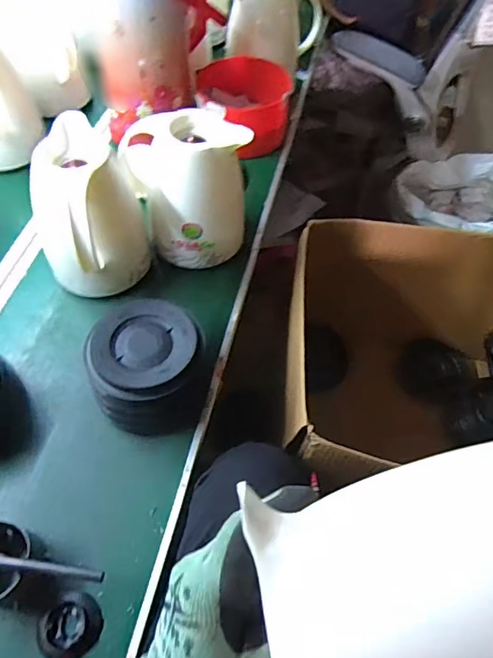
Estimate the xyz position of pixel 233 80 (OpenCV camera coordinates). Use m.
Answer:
(-0.023, -0.450, 0.874)

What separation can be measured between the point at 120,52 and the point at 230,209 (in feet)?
1.020

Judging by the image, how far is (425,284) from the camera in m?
1.030

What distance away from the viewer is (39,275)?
705mm

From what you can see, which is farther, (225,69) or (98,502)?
(225,69)

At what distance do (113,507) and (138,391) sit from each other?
5.15 inches

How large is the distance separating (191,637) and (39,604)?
0.297 metres

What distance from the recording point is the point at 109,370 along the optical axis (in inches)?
21.04

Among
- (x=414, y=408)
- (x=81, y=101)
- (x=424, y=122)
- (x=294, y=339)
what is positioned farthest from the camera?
(x=424, y=122)

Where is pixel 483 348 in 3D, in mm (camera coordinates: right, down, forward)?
(517, 42, 1054)

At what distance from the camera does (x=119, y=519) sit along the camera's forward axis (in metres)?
0.524

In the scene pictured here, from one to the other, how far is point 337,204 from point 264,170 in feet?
3.234

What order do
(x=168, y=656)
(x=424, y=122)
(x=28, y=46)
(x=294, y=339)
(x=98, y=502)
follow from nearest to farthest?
(x=168, y=656)
(x=98, y=502)
(x=294, y=339)
(x=28, y=46)
(x=424, y=122)

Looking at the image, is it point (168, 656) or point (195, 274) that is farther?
point (195, 274)

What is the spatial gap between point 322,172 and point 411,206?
48.3cm

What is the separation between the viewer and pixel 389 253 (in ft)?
2.973

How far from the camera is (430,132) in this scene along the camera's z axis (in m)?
1.323

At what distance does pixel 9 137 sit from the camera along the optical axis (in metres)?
0.761

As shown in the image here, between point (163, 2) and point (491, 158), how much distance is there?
3.740 ft

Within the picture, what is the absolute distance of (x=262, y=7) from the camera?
0.876 meters

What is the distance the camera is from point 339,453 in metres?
0.612

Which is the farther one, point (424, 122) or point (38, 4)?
point (424, 122)

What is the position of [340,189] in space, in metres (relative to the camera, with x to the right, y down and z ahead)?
(0.339, -0.504, 1.743)
